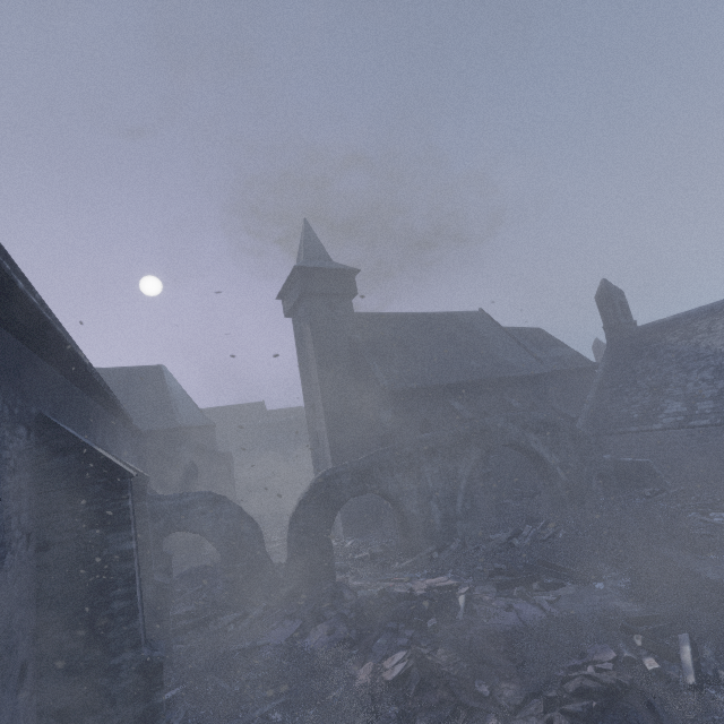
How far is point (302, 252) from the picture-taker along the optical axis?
2359 centimetres

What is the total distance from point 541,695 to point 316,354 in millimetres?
16872

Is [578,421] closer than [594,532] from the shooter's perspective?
No

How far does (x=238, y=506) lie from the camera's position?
12.9 metres

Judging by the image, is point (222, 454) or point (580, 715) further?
point (222, 454)

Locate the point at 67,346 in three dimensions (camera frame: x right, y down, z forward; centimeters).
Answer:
(-442, -23, 543)

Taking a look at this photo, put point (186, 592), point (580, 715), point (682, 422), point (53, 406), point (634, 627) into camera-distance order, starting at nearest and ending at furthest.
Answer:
point (580, 715)
point (53, 406)
point (634, 627)
point (186, 592)
point (682, 422)

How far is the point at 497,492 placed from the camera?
67.4 feet

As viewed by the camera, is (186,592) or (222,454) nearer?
(186,592)

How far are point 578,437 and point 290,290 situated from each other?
59.4ft

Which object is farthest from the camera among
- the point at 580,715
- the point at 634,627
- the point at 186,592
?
the point at 186,592

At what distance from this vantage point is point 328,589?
11.0 meters

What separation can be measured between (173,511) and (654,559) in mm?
14619

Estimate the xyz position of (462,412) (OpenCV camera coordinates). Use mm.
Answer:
(5505, 2768, 19906)

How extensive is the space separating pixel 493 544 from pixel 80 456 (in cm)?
1249

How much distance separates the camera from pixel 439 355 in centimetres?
2302

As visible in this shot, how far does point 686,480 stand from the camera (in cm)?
1775

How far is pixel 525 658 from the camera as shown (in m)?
7.11

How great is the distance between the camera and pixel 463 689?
19.9ft

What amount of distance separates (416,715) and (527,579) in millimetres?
5449

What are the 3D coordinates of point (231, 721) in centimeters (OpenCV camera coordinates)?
(-244, 670, 675)

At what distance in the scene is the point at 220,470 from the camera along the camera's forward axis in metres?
23.7

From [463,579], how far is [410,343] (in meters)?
14.4
